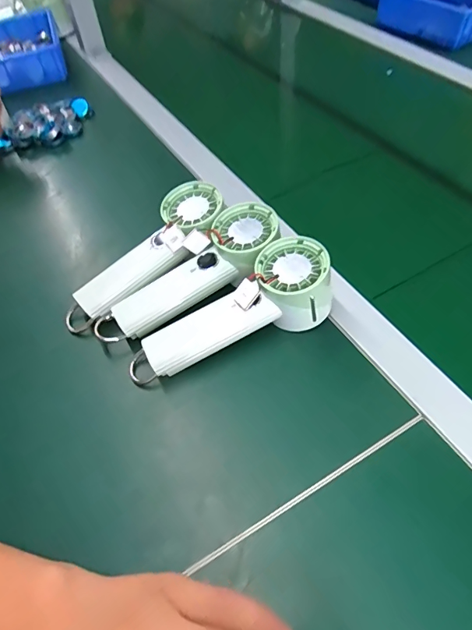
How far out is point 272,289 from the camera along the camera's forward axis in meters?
0.359

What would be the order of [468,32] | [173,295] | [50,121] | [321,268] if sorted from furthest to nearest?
[468,32] > [50,121] > [173,295] > [321,268]

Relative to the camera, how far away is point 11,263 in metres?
0.499

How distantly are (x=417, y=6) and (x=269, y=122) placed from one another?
3.438ft

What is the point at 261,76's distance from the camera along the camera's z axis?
171.7 cm

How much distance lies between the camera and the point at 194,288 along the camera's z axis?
400 mm

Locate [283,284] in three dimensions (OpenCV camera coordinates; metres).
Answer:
(0.040, -0.026, 0.362)

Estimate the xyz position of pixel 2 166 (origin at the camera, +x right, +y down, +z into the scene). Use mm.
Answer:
(-322, -205, 600)

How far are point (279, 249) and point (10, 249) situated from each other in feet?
1.087

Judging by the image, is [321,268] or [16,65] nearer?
[321,268]

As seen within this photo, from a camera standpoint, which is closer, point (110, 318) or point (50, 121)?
point (110, 318)

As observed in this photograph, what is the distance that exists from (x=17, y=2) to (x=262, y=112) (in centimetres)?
107.3

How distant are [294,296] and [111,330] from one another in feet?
0.554

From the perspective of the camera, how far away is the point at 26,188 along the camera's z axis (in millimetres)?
593

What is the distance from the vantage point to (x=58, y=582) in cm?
22.9

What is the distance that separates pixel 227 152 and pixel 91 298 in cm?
159.6

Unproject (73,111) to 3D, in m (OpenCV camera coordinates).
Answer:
(-0.241, -0.303, 0.646)

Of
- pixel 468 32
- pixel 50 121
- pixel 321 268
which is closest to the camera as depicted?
pixel 321 268

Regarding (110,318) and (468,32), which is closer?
(110,318)

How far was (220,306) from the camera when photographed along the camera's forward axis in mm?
380

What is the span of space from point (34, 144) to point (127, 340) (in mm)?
392

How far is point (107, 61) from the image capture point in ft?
2.616

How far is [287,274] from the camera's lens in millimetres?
368
